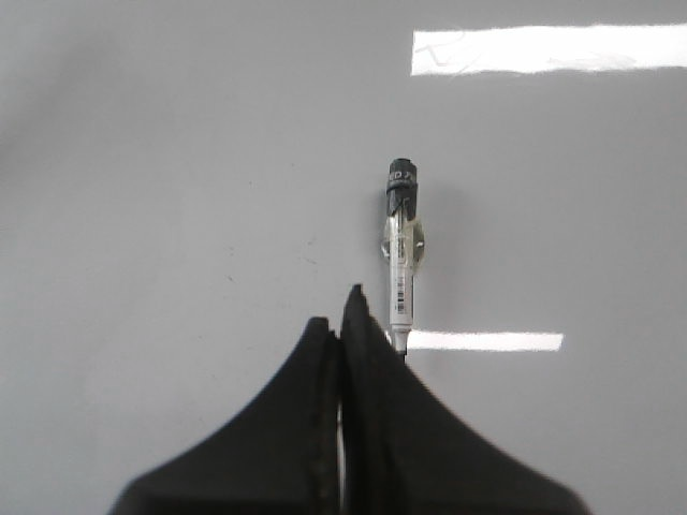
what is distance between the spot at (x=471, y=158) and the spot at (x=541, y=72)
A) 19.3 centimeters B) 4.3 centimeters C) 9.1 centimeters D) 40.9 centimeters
C) 9.1 centimeters

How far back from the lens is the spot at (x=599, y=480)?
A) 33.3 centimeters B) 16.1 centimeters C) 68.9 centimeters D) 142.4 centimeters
A) 33.3 centimeters

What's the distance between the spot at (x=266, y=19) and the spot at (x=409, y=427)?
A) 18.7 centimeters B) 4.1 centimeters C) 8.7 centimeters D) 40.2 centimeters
D) 40.2 centimeters

